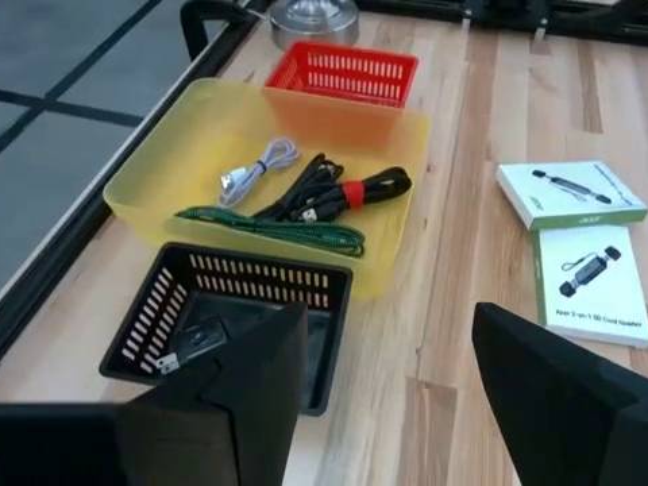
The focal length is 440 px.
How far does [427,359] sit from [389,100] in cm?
31.8

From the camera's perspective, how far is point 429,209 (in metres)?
0.43

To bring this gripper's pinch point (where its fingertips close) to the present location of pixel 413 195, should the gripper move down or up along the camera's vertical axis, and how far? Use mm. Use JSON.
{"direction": "up", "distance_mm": 69}

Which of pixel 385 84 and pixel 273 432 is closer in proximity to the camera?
pixel 273 432

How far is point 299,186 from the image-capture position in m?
0.43

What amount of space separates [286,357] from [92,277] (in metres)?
0.38

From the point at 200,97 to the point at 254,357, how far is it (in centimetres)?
45.2

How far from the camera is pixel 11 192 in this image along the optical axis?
1716mm

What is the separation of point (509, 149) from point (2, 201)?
1.85 meters

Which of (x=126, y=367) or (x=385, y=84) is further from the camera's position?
(x=385, y=84)

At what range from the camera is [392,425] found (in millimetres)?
314

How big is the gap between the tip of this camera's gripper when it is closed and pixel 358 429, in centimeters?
23.6

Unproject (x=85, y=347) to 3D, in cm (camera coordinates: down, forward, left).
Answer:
(8.5, 36.3, 19.1)

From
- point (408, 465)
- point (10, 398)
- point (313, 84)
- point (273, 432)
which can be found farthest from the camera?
point (313, 84)

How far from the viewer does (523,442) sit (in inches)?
3.11

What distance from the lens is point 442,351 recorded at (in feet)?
1.13

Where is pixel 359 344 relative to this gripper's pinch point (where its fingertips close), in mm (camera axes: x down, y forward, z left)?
(63, 245, -12)

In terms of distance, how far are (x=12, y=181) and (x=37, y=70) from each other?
2.604 ft

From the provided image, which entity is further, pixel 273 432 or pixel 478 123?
pixel 478 123

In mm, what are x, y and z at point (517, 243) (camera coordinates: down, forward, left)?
(1, 405, -185)

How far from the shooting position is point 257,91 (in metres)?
0.46

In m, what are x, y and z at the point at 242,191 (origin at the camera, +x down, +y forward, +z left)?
(-0.051, 0.440, 0.080)

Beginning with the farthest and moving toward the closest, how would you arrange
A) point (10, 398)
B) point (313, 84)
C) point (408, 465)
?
point (313, 84), point (10, 398), point (408, 465)

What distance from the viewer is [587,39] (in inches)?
24.24

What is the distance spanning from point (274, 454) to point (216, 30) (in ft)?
2.23

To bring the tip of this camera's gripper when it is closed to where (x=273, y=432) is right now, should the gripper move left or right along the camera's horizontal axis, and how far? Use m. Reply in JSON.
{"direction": "left", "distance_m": 0.027}

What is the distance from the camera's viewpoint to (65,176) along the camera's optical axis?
5.754ft
